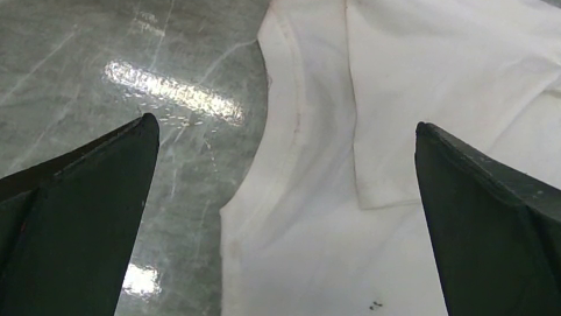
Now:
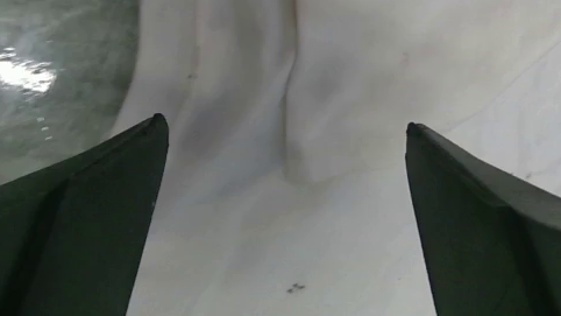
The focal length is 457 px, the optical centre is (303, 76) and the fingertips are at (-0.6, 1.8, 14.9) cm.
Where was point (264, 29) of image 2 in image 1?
[336, 103]
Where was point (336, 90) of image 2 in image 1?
[385, 141]
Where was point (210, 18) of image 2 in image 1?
[305, 98]
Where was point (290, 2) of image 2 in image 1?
[350, 88]
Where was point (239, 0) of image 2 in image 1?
[321, 88]
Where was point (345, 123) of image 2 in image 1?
[393, 164]
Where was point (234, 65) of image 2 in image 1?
[320, 125]
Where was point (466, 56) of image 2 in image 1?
[468, 116]
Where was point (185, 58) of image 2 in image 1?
[292, 121]
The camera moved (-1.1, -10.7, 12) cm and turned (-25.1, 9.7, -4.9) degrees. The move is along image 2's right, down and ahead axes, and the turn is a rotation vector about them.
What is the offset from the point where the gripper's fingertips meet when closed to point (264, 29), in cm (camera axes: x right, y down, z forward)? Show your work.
Same point in image 1: (336, 103)
Lens distortion: small
Corrected for the turn = (336, 103) rotated by (25.1, -9.7, 4.9) degrees = (263, -107)
Shift in y = -107 - 29 = -136 px
Pixels from centre = -107 - 76 = -183 px
Depth = (focal length * move down - pixels from centre * move ahead) / shift = (457 * (-10.7) - (-183) * 12) / (-136) = (-4889.9 - (-2196)) / (-136) = -2693.9 / (-136) = 19.8 cm
Right of the camera = (x - centre x) * depth / focal length = (264 - 303) * 19.8 / 457 = -1.7 cm
Down from the camera = (y - centre y) * depth / focal length = (29 - 76) * 19.8 / 457 = -2.0 cm
From the fingertips = (right, down, depth) - fingertips = (-1.7, -2.0, 19.8) - (-0.6, 1.8, 14.9) = (-1.1, -3.8, 4.9) cm
Would closing now pinch that exact spot? no
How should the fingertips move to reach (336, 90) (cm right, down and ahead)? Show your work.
Same point in image 1: (385, 141)
Lens distortion: small
Corrected for the turn = (385, 141) rotated by (25.1, -9.7, 4.9) degrees = (310, -60)
Shift in y = -60 - 90 = -150 px
Pixels from centre = -60 - 76 = -136 px
Depth = (focal length * move down - pixels from centre * move ahead) / shift = (457 * (-10.7) - (-136) * 12) / (-150) = (-4889.9 - (-1632)) / (-150) = -3257.9 / (-150) = 21.7 cm
Right of the camera = (x - centre x) * depth / focal length = (336 - 303) * 21.7 / 457 = 1.6 cm
Down from the camera = (y - centre y) * depth / focal length = (90 - 76) * 21.7 / 457 = 0.7 cm
From the fingertips = (right, down, depth) - fingertips = (1.6, 0.7, 21.7) - (-0.6, 1.8, 14.9) = (2.2, -1.1, 6.8) cm
Would closing now pinch that exact spot? no
